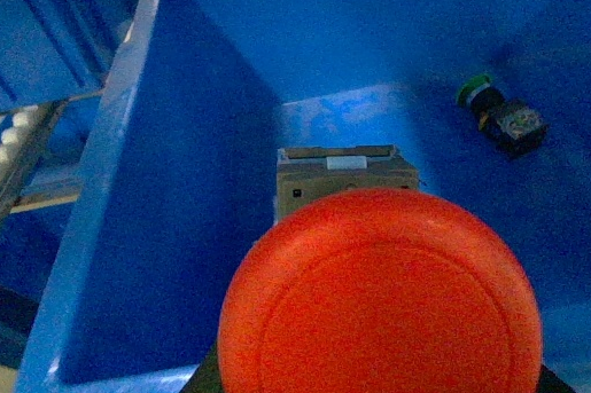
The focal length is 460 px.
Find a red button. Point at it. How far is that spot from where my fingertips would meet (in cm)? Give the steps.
Where the fingertips would meet: pixel (347, 264), depth: about 10.0 cm
Red button: pixel (378, 321), depth: about 6.3 cm
Ahead = object depth - fingertip depth = 6.3 - 10.0 = -3.7 cm
Right of the fingertips: about 0.1 cm
Down from the fingertips: about -0.1 cm
Straight-line distance = sqrt(ahead^2 + right^2 + down^2) = sqrt((-3.7)^2 + 0.1^2 + (-0.1)^2) = 3.7 cm
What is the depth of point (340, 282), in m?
0.06
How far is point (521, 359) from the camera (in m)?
0.06
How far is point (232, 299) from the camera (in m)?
0.07
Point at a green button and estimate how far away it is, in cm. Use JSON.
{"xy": [498, 115], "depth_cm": 38.1}
